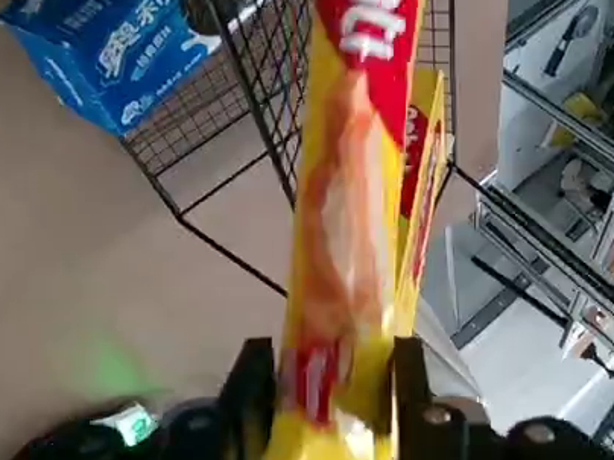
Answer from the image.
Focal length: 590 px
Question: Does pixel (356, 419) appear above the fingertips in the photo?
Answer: no

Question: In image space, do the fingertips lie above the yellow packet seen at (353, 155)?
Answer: no

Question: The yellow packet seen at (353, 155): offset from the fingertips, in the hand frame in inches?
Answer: right 0.2, then up 2.3, then back 0.8

